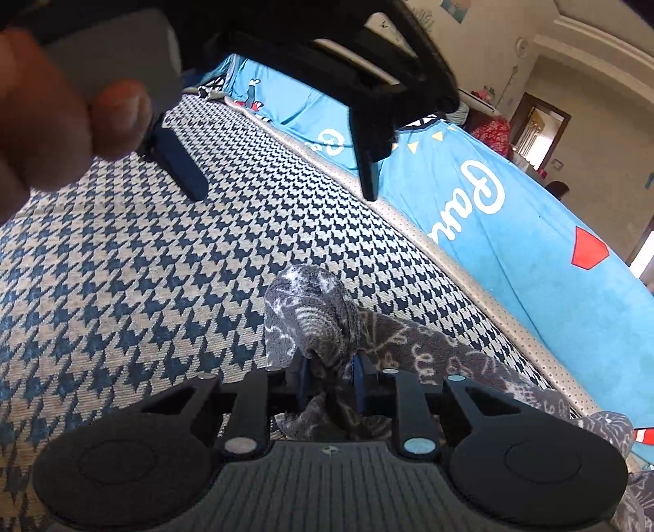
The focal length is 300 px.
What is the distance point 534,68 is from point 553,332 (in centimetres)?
464.8

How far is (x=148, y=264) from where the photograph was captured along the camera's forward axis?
0.638 ft

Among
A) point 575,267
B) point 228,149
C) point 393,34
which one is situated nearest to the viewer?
point 575,267

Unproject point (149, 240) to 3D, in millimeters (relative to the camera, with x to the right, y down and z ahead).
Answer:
(-145, -35, 215)

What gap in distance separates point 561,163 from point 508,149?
9.080 feet

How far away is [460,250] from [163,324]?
34.2 centimetres

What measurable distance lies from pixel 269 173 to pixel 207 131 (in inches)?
8.02

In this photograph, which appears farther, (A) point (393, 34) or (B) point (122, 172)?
(A) point (393, 34)

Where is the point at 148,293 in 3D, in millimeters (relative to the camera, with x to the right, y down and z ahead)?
(-119, 6, 176)

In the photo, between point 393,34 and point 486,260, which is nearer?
point 486,260

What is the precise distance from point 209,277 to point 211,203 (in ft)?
0.391

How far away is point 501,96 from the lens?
8.056 ft

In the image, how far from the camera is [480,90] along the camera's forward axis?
2.278 metres

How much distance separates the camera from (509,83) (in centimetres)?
235.6

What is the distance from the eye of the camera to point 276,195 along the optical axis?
34.6 cm

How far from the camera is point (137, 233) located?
215mm

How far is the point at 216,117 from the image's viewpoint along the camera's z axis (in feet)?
1.844

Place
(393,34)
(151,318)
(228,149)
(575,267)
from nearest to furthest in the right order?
(151,318) < (575,267) < (228,149) < (393,34)

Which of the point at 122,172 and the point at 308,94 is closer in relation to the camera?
the point at 122,172

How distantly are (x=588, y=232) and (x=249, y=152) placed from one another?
49.7 centimetres

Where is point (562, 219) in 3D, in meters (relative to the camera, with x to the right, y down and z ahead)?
(0.287, -0.079, 0.287)

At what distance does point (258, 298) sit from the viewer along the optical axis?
0.213 m

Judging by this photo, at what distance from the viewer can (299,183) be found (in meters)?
0.400
